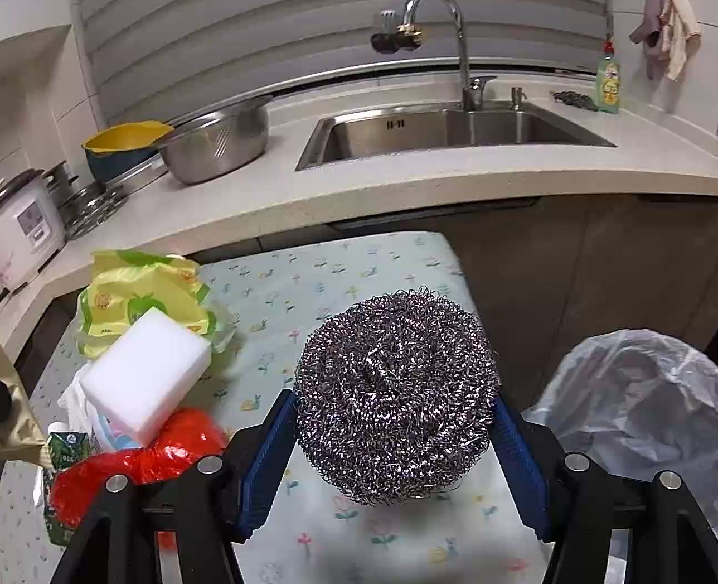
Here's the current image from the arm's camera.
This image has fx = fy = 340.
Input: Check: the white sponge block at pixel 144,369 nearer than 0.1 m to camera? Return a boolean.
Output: False
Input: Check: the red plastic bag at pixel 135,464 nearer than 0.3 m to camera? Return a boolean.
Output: True
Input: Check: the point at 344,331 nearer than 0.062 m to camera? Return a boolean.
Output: False
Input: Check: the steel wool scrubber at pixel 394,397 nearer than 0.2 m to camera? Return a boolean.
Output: True
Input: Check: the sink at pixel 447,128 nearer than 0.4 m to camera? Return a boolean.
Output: False
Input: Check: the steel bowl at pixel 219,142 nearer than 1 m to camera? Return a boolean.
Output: True
